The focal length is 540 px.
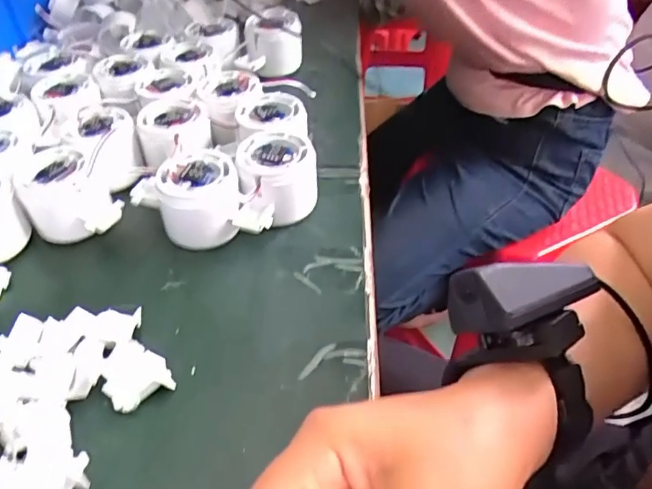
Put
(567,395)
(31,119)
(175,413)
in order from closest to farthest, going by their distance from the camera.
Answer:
(567,395), (175,413), (31,119)

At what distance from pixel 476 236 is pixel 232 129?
44.7 centimetres

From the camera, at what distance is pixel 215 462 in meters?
0.282

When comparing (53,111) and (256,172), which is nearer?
(256,172)

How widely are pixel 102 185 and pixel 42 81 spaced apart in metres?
0.141

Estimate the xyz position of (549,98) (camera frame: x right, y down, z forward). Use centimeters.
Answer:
(29.5, -19.3, 74.4)

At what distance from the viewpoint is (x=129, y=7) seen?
0.617m

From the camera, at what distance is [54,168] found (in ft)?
1.235

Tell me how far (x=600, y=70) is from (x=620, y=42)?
1.65 inches

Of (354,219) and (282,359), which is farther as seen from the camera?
(354,219)

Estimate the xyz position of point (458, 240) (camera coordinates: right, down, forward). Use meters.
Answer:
(0.181, -0.005, 0.760)

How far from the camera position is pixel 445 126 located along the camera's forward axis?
4.015 ft

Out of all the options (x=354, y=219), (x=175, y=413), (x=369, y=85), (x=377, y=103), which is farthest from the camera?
(x=369, y=85)

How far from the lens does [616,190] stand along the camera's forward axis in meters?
0.918

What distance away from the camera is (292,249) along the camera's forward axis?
387 mm

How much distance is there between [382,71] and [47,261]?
1.950 meters

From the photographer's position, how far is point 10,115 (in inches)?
17.19

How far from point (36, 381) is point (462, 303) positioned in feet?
0.775

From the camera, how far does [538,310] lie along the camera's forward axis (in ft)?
0.782

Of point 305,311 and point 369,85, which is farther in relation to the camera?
point 369,85

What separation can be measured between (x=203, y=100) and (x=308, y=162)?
13.0 centimetres

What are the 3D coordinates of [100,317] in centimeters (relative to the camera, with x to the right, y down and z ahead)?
(-13.7, 4.4, 31.9)

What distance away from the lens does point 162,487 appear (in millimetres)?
268
